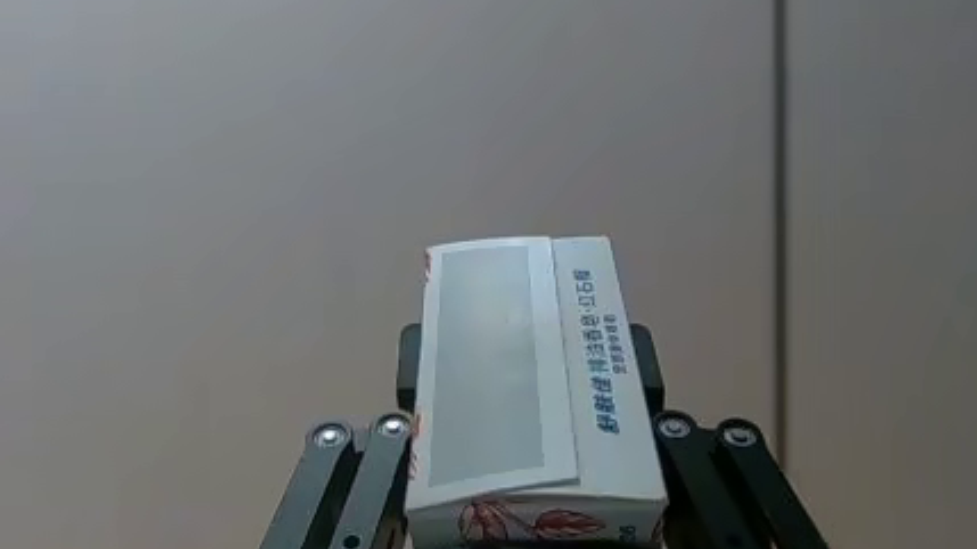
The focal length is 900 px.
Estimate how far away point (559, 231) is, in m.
0.425
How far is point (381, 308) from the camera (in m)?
0.436
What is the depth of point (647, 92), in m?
0.420
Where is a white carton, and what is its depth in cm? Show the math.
Location: (531, 427)
Endpoints: (418, 397), (641, 388)
Apparent size = sqrt((641 - 418)**2 + (397 - 388)**2) = 223 px
Real size ~ 3.6 cm
Depth = focal length * real size / apparent size = 900 * 3.6 / 223 = 14.5 cm
